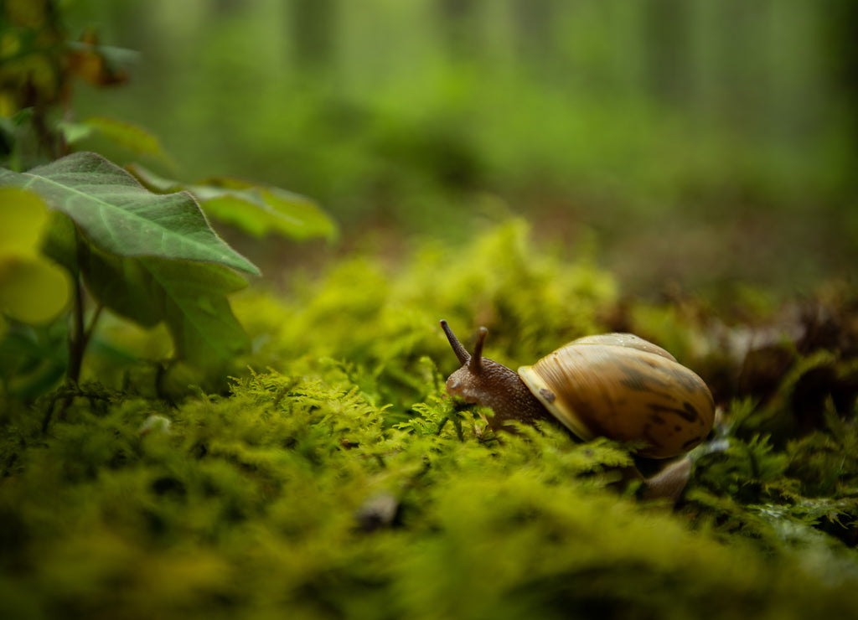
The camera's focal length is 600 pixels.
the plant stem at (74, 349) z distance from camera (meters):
0.073
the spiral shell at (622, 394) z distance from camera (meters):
0.058
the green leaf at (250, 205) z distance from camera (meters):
0.083
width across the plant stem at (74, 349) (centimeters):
0.2
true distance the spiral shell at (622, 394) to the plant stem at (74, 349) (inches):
2.5
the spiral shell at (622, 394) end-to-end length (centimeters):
2.0
